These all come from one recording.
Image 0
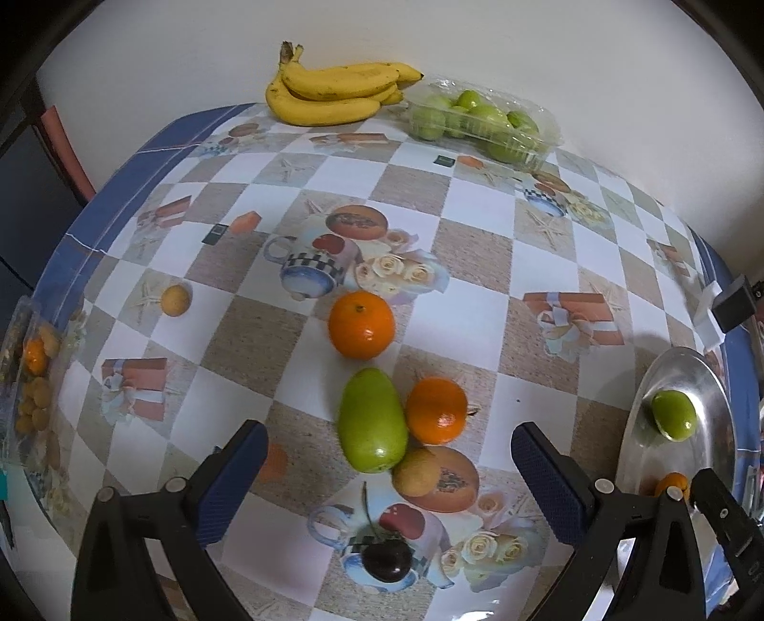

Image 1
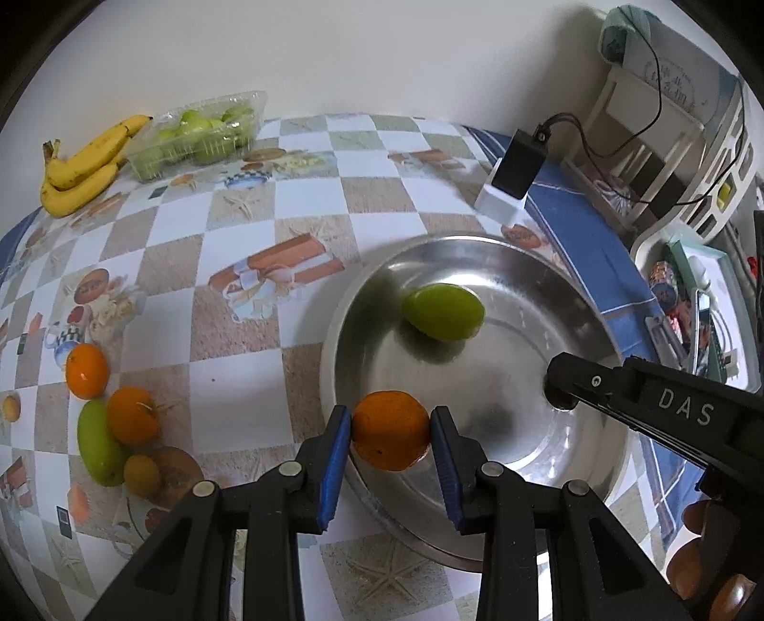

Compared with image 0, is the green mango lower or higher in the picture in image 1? higher
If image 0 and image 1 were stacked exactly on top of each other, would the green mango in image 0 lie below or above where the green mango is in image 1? below
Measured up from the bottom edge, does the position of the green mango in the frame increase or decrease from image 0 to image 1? increase
